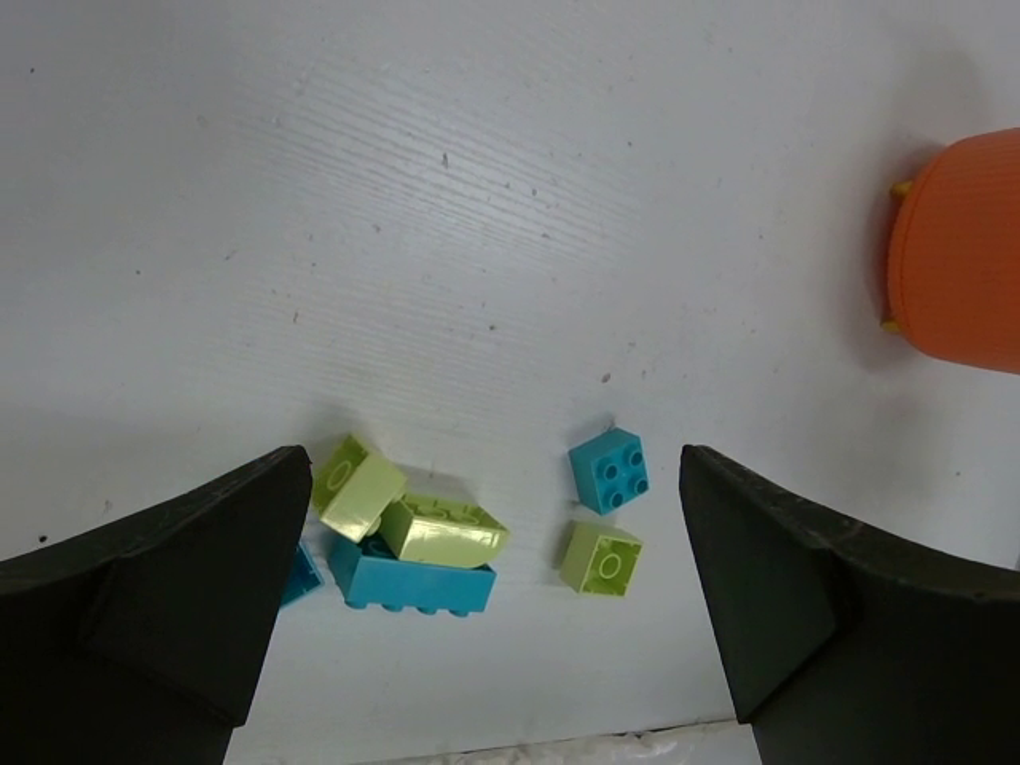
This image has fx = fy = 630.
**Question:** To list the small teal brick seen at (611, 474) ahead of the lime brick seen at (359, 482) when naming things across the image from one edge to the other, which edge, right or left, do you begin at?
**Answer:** Right

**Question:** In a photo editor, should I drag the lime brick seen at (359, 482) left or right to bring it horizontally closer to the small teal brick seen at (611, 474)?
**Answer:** Right

